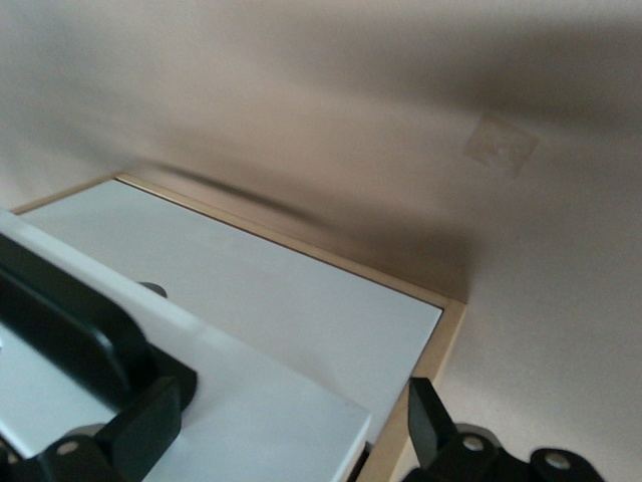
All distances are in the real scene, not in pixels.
Tell me how far it is between the spot at pixel x=201, y=335 and the spot at pixel x=438, y=66. A rough figure will do.
=> 0.17 meters
Need the closer of the spot at pixel x=201, y=335 and the spot at pixel x=212, y=194 to the camera.
=> the spot at pixel x=201, y=335
Distance from the spot at pixel x=260, y=177 to the spot at pixel x=294, y=264? A rough figure will do.
=> 0.07 meters
I'd like the distance from the camera to the spot at pixel x=260, y=177. A rough figure will do.
=> 0.28 meters
How much is the distance from the spot at pixel x=88, y=367 to the spot at pixel x=373, y=427? A rough figure will do.
=> 0.12 meters
What's the distance from my viewpoint to the spot at pixel x=438, y=66? A rough figure will do.
=> 0.18 meters
How far is the spot at pixel x=88, y=367 from where the picture was taken? A rough figure will do.
=> 0.15 meters
